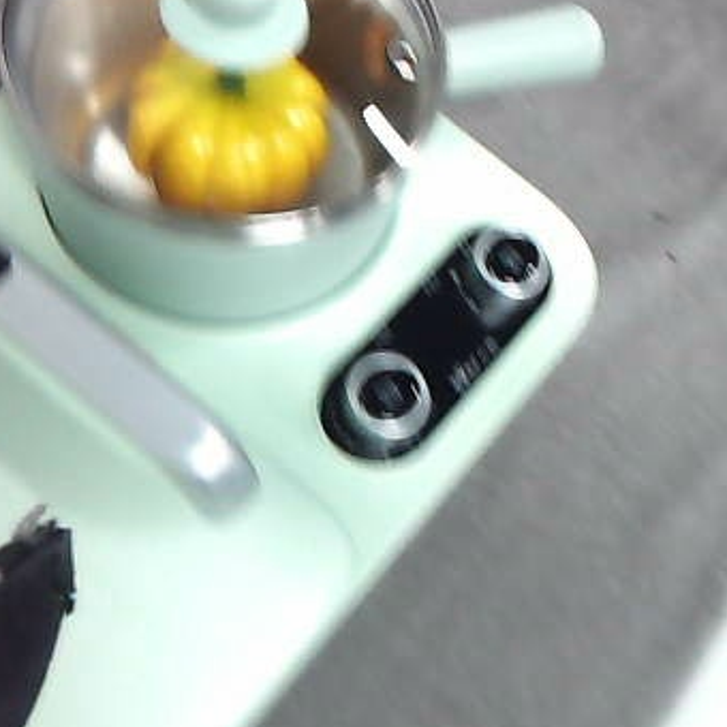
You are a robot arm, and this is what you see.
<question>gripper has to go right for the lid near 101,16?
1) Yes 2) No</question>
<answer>2</answer>
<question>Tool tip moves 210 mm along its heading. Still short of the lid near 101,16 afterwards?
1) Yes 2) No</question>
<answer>1</answer>
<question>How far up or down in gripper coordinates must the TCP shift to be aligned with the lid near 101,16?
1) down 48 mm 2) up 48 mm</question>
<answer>2</answer>
